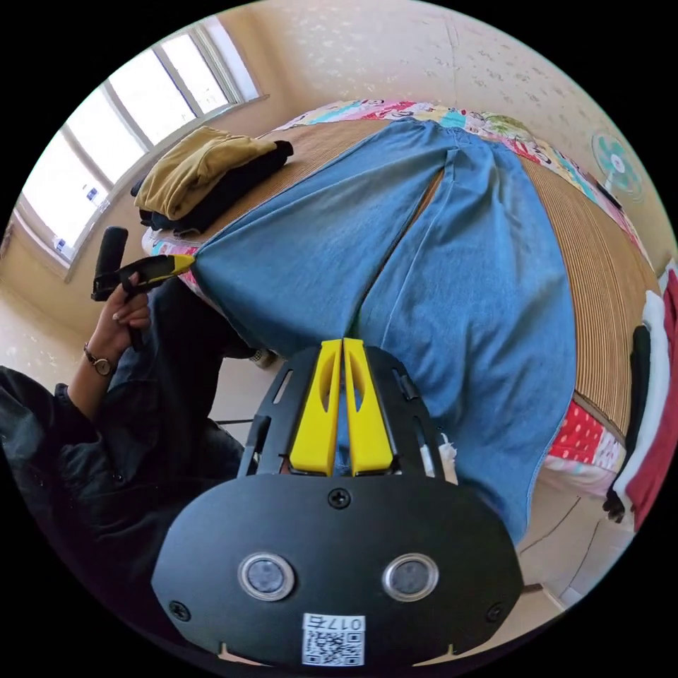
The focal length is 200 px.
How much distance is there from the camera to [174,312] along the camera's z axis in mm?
336

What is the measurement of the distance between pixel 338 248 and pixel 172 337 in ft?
1.191

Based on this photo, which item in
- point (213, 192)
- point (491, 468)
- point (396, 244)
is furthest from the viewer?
point (213, 192)

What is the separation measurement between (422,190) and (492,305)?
22.9 cm

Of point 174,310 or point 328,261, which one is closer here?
point 328,261

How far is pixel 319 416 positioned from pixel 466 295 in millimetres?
192

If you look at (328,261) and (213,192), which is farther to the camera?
(213,192)

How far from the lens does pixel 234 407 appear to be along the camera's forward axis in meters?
0.929

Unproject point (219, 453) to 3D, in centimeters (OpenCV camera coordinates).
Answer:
(-21.5, 19.0, 28.5)

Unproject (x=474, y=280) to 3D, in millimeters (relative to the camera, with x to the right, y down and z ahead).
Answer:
(151, -74, 185)

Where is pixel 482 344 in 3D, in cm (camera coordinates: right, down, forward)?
(12.8, -0.2, 15.1)

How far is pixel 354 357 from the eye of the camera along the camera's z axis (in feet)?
0.345

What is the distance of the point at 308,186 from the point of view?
0.926 feet

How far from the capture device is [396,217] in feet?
0.745

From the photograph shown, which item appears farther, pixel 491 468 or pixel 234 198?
pixel 234 198

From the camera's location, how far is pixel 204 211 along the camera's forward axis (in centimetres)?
31.6

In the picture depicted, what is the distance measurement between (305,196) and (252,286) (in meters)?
0.169

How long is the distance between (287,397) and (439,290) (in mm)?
189

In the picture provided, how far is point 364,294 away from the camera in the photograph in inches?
7.86

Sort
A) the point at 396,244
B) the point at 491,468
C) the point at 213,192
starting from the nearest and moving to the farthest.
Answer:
the point at 491,468 → the point at 396,244 → the point at 213,192

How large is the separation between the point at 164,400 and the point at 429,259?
455 millimetres

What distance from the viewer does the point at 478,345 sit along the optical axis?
5.98 inches

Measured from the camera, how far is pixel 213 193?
1.000ft
